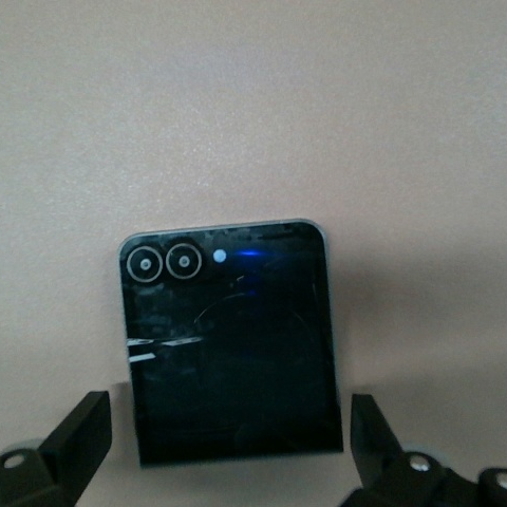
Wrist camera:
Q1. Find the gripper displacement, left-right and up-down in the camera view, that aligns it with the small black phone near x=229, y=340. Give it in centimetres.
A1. The lateral and vertical move bringing the gripper in line with the small black phone near x=229, y=340 is 0.1 cm left and 3.2 cm up.

